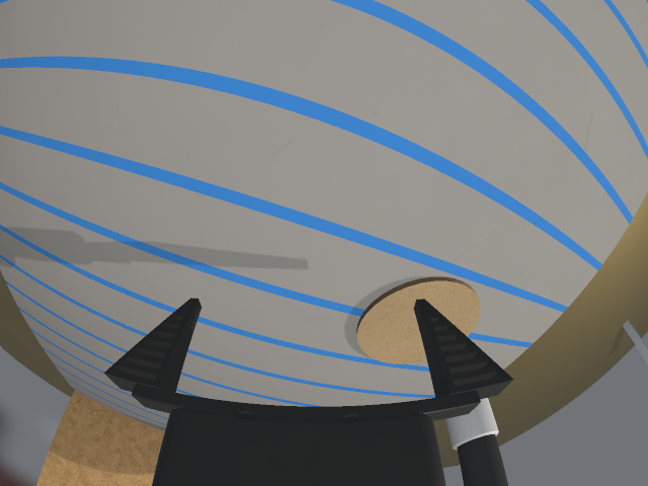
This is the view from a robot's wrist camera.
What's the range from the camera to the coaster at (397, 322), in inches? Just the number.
6.9
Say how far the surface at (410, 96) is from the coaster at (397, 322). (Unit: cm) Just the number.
13.6
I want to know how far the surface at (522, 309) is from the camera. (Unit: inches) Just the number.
7.1
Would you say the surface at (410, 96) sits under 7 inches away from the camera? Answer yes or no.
Yes
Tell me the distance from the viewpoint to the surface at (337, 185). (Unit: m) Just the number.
0.128
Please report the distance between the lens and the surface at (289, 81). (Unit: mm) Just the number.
102
